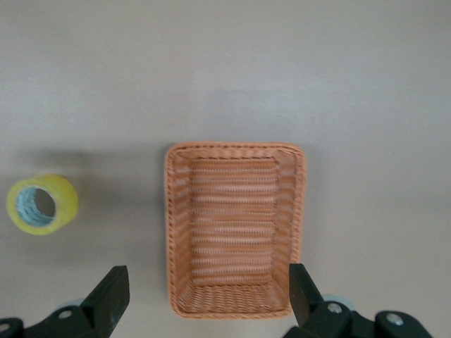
(1) Need depth of the basket from the camera.
A) 192.4 cm
B) 98.7 cm
C) 50.7 cm
Solution: C
(2) Does a 50 cm opening suffice to grasp the basket across its width?
A) Yes
B) No
Solution: A
